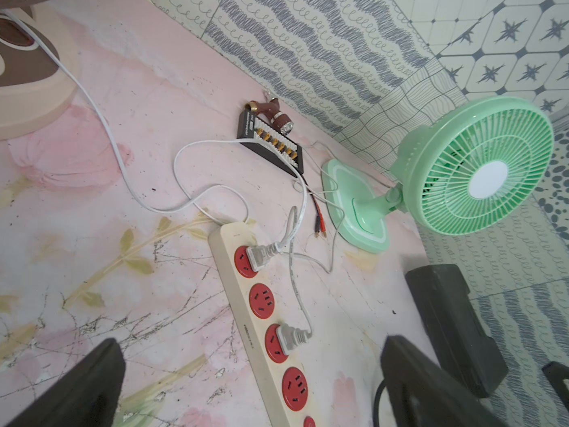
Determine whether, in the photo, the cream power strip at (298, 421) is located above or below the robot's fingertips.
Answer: below
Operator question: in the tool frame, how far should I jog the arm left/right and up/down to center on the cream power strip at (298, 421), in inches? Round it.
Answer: right 2, down 9
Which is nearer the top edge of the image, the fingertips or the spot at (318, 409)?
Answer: the fingertips
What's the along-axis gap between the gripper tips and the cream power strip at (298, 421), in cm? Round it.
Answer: 9
